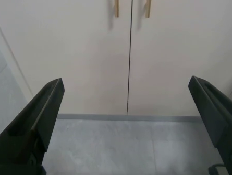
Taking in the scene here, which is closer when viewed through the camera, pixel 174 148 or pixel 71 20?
pixel 71 20

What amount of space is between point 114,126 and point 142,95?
0.281 metres

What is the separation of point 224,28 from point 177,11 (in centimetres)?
15.3

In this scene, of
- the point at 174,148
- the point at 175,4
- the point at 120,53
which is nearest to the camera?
the point at 175,4

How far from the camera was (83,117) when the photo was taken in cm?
93.2

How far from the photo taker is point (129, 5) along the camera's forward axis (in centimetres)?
46.8

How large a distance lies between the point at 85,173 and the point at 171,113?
47.4 cm

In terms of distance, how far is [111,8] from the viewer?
0.476m

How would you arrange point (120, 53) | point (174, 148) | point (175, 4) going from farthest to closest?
1. point (174, 148)
2. point (120, 53)
3. point (175, 4)

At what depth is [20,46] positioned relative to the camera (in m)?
0.571

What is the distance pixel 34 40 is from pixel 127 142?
60.2cm

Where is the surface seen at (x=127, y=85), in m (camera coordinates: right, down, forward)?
(0.043, -0.007, 0.680)

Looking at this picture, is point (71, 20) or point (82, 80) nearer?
point (71, 20)

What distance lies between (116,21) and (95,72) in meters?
0.210

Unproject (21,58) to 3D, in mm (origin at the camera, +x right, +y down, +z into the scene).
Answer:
(-338, -103, 602)

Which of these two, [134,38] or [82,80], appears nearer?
[134,38]

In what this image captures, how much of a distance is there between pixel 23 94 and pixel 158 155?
2.185ft

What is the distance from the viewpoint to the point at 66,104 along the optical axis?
0.766 m

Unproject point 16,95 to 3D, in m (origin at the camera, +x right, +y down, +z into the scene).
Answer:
(-0.401, 0.033, 0.682)

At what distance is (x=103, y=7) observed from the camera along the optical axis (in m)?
0.475

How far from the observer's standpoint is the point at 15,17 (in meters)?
0.502

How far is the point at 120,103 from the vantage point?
759 millimetres

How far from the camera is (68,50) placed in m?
0.575
